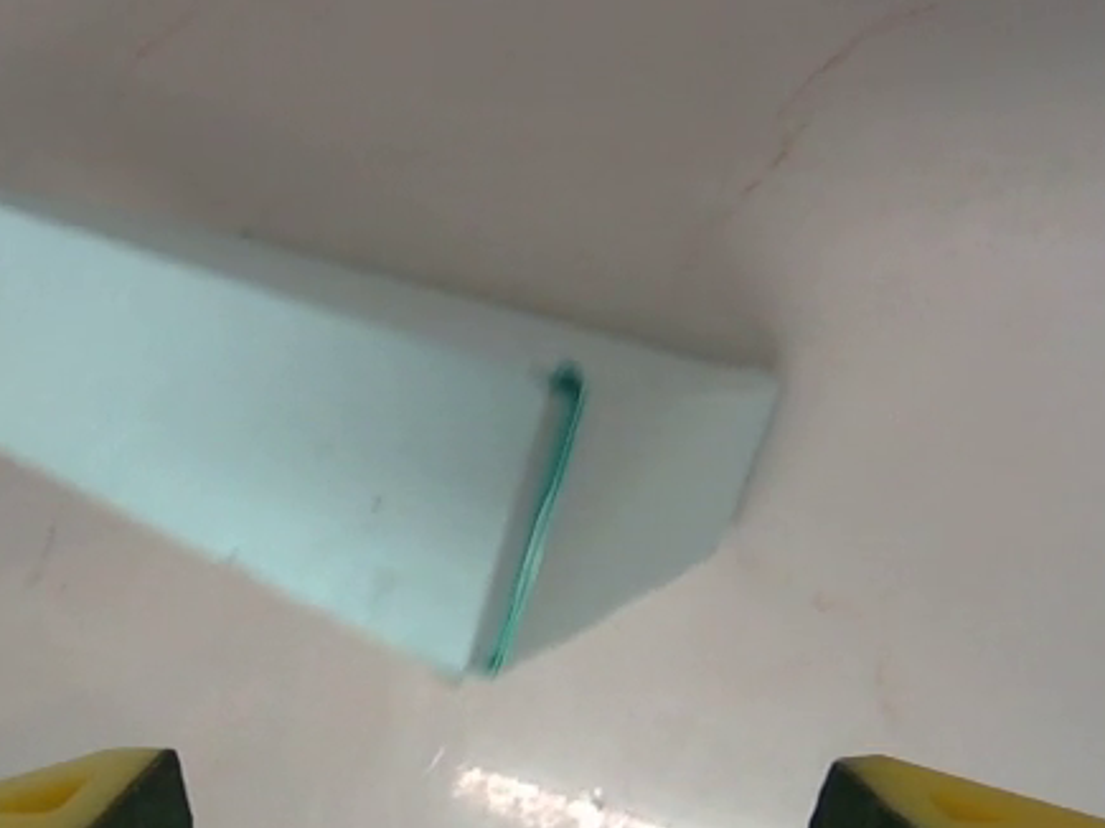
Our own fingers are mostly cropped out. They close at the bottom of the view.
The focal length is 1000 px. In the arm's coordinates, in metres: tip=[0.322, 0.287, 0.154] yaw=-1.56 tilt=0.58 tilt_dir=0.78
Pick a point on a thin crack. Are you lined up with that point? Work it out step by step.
Thin crack: pixel (179, 24)
Spot straight below the gripper: (763, 558)
Gap right in the image ~ -0.163 m
Gap up in the image ~ 0.139 m
Image right, in the arm's axes = (cos(yaw), sin(yaw)) = (cos(-1.56), sin(-1.56)) = (0.011, -1.000)
Image up, in the arm's axes = (-sin(yaw), cos(yaw)) = (1.000, 0.011)
Move = gap right * image right + gap up * image up = -0.163 * (0.011, -1.000) + 0.139 * (1.000, 0.011) = (0.137, 0.165) m
New position = tip + move = (0.322, 0.287) + (0.137, 0.165) = (0.459, 0.452) m
Length of the move = sqrt(0.137**2 + 0.165**2) = 0.214 m
Lined up (within 0.02 m)? 0.214 >= 0.02, so no
